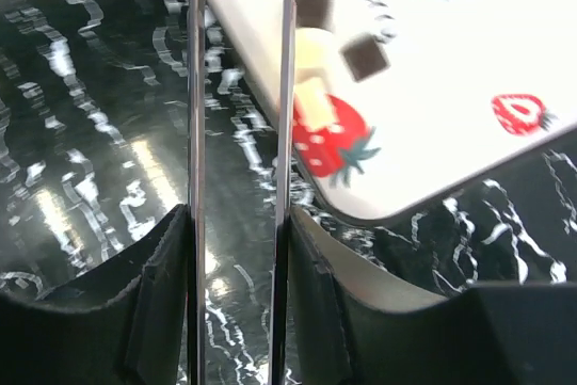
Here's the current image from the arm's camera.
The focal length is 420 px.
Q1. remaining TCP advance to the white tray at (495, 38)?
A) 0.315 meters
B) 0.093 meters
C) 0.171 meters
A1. C)

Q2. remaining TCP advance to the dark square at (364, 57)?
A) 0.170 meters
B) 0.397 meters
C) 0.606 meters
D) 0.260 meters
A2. A)

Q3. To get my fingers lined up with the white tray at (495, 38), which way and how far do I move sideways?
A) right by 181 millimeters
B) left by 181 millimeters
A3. A)

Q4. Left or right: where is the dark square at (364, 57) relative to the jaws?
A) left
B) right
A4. B)

